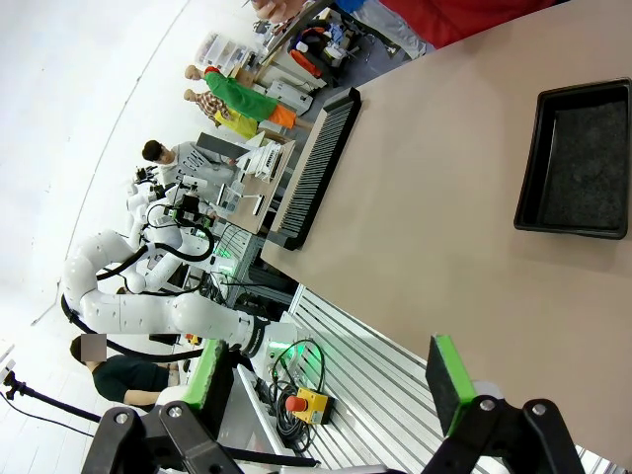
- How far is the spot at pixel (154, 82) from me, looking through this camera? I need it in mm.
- Approx. 4430 millimeters
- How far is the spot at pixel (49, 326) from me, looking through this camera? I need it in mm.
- Approx. 3763 millimeters
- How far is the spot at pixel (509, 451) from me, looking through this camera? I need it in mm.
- Approx. 81 millimeters
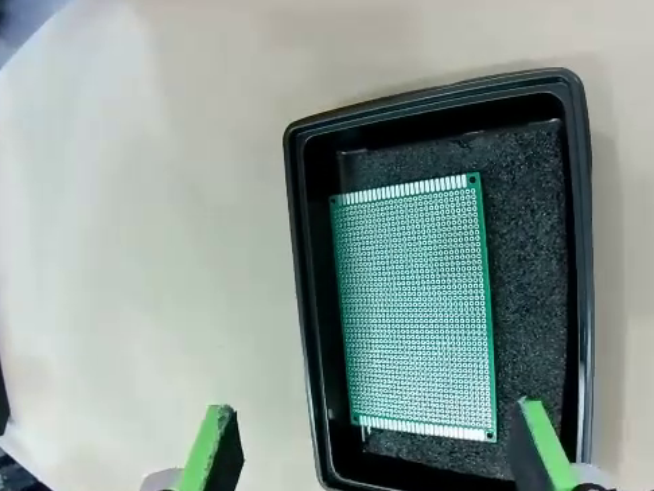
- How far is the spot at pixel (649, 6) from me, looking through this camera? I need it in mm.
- Approx. 164 millimeters
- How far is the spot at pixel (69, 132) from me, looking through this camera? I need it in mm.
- Approx. 426 millimeters
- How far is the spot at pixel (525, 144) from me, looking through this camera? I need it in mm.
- Approx. 189 millimeters
